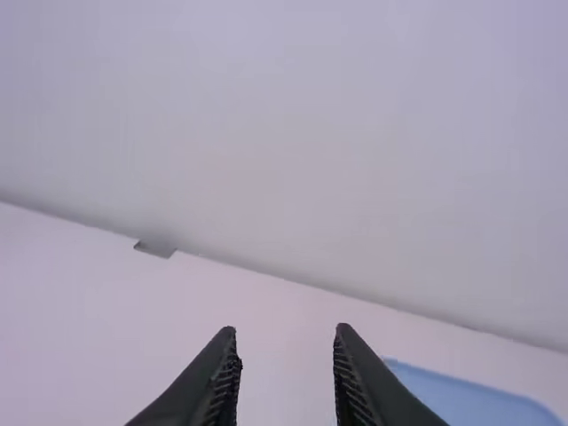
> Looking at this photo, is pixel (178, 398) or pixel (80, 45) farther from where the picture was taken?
pixel (80, 45)
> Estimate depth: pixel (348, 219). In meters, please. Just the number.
0.588
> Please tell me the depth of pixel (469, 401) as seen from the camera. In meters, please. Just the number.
0.461
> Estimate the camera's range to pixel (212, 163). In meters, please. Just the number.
0.576
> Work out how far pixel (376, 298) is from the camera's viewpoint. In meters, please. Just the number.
0.639
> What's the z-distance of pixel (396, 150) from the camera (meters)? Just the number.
0.537
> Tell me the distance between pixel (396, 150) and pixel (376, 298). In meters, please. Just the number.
0.273
